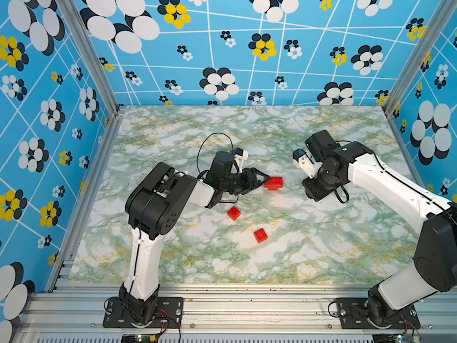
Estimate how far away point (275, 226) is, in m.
0.904
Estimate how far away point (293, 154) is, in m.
0.830
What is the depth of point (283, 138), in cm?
112.7
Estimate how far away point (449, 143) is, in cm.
92.3
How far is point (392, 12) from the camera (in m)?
0.946
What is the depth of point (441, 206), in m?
0.469
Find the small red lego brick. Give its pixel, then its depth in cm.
(261, 236), 86.6 cm
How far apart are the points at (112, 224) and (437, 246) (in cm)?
84.6
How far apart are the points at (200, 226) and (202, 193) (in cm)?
24.5
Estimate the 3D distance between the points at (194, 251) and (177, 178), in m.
0.356
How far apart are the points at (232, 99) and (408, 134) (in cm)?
71.7
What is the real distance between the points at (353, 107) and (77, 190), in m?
1.138
